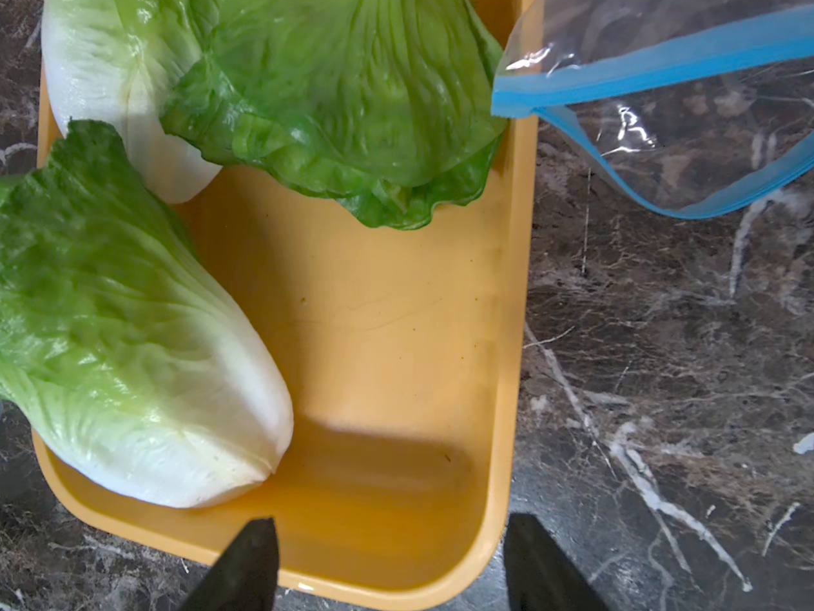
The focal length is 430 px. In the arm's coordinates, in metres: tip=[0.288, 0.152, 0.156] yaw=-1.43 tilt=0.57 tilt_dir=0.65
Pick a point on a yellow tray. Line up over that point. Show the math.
Yellow tray: pixel (385, 316)
Where the gripper would land: (470, 403)
Gap right in the image ≈ -0.048 m
Gap up in the image ≈ 0.042 m
Image right, in the arm's axes = (cos(yaw), sin(yaw)) = (cos(-1.43), sin(-1.43)) = (0.140, -0.990)
Image up, in the arm's axes = (-sin(yaw), cos(yaw)) = (0.990, 0.140)
Move = gap right × image right + gap up × image up = -0.048 × (0.140, -0.990) + 0.042 × (0.990, 0.140) = (0.035, 0.053) m
New position = tip + move = (0.288, 0.152) + (0.035, 0.053) = (0.323, 0.205) m
Length of the move = √(0.035² + 0.053²) = 0.064 m
Already lined up (within 0.02 m)? 0.064 ≥ 0.02, so no
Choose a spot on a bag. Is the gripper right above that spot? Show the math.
Bag: pixel (716, 39)
Where the gripper would land: (470, 403)
Gap right in the image ≈ 0.077 m
Gap up in the image ≈ 0.114 m
Image right, in the arm's axes = (cos(yaw), sin(yaw)) = (cos(-1.43), sin(-1.43)) = (0.140, -0.990)
Image up, in the arm's axes = (-sin(yaw), cos(yaw)) = (0.990, 0.140)
Move = gap right × image right + gap up × image up = 0.077 × (0.140, -0.990) + 0.114 × (0.990, 0.140) = (0.124, -0.060) m
New position = tip + move = (0.288, 0.152) + (0.124, -0.060) = (0.412, 0.092) m
Length of the move = √(0.124² + (-0.060)²) = 0.138 m
Lined up (within 0.02 m)? 0.138 ≥ 0.02, so no
